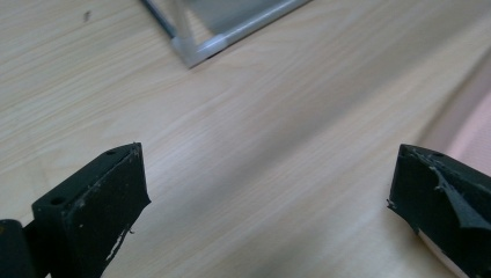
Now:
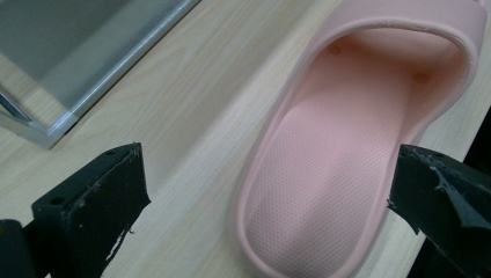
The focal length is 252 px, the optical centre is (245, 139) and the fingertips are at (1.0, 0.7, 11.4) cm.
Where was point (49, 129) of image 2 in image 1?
[199, 46]
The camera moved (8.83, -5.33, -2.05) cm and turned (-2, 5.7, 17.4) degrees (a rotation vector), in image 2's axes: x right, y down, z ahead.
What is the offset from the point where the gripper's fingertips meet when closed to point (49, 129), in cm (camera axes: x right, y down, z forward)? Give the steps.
In image 1: (199, 46)
Lens distortion: small
With the camera's turn undone = (199, 46) rotated by (2, -5.7, -17.4) degrees = (144, 56)
Shift in x = 144 - 49 = 95 px
Pixels from centre = 144 - 245 = -101 px
Depth = (focal length · move right - pixels from centre · move ahead) / shift = (252 · 8.83 - (-101) · (-2.05)) / 95 = (2225.16 - 207.05) / 95 = 2018.11 / 95 = 21.2 cm
Right of the camera ≈ -16.7 cm
Down from the camera ≈ -0.9 cm
From the fingertips = (right, down, depth) - fingertips = (-16.7, -0.9, 21.2) - (1.0, 0.7, 11.4) = (-17.7, -1.6, 9.8) cm
Between the fingers? no
